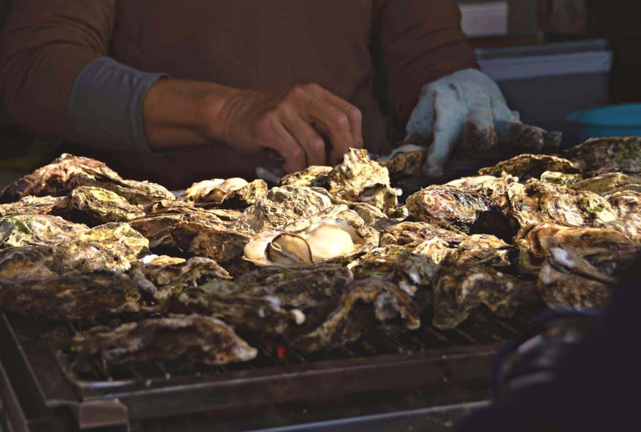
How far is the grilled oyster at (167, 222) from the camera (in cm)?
147.1
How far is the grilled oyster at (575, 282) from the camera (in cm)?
123.8
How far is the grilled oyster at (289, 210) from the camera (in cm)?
147.9
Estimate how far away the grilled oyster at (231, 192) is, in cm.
161.2
